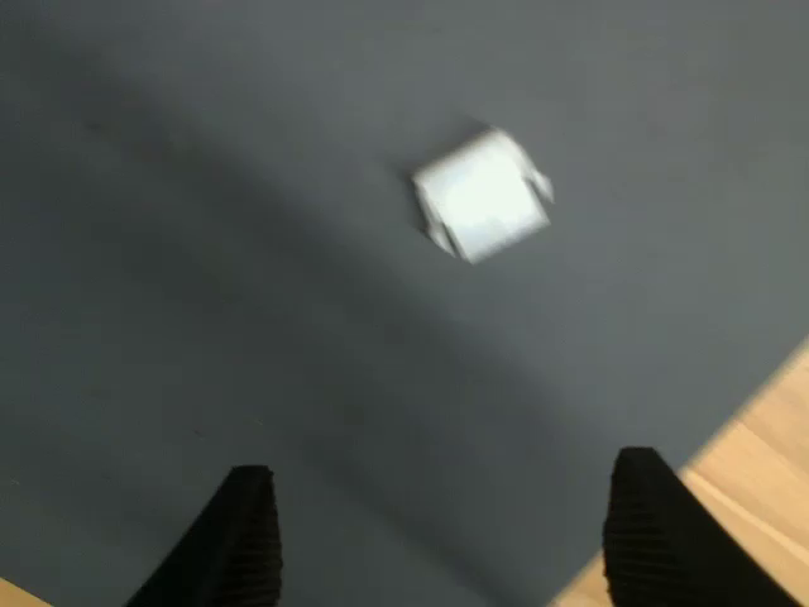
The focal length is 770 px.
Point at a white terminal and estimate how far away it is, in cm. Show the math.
Pixel: (482, 195)
Edges: (427, 227), (535, 168)
Size in pixels = √((535 − 427)² + (227 − 168)²) = 123 px
True size ≈ 3.1 cm
Distance = focal length × true size ÷ size in pixels = 770 × 3.1 ÷ 123 = 19.4 cm
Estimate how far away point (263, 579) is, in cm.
10.8
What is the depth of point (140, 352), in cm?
21.4
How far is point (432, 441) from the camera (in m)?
0.23
